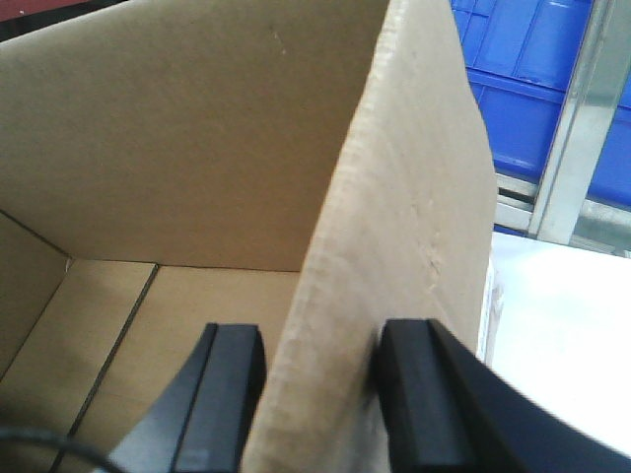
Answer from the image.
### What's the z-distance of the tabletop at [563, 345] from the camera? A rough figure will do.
It's 63 cm away.

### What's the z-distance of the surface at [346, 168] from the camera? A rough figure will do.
It's 10 cm away.

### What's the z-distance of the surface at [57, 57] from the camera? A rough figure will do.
It's 23 cm away.

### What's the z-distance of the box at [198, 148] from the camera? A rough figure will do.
It's 26 cm away.

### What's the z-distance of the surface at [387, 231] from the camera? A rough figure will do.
It's 11 cm away.

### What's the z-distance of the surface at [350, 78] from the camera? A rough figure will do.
It's 18 cm away.

